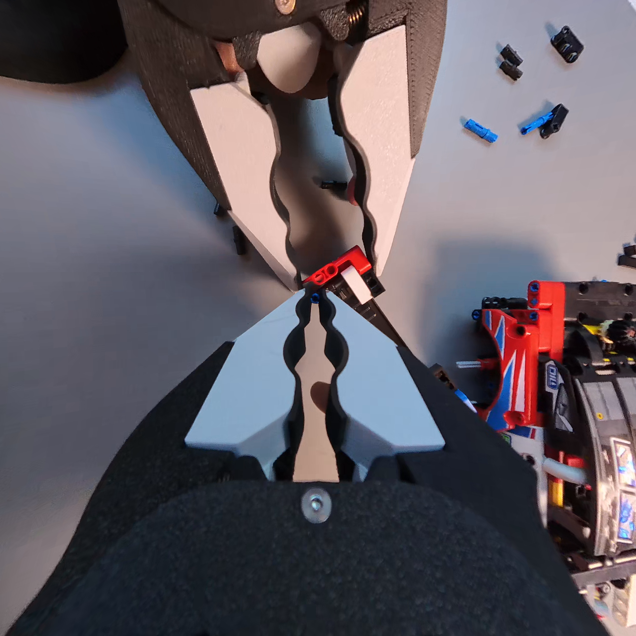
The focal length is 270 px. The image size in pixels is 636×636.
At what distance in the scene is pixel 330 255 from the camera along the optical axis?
0.172 m

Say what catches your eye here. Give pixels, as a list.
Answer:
- blue pin [315, 298]

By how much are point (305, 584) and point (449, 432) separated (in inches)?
1.76

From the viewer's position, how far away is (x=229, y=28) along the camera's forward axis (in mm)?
78

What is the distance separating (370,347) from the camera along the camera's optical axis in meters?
0.094

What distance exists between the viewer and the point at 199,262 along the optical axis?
0.158m

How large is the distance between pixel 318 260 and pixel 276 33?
0.100 m

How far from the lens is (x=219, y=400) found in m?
0.074

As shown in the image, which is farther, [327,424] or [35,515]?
[35,515]

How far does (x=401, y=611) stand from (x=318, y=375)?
0.442 feet

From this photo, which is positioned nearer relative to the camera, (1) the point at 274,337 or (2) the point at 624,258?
(1) the point at 274,337

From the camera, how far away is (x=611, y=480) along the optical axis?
126mm

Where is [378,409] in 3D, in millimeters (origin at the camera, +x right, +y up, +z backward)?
(16, -25, -72)

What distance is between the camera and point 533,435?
5.80 inches

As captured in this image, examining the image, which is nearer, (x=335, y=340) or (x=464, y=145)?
(x=335, y=340)

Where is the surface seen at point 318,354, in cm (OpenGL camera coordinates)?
(0.1, -2.4, -17.2)

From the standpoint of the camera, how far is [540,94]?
0.194 meters

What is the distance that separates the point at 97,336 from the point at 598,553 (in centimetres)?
27.7
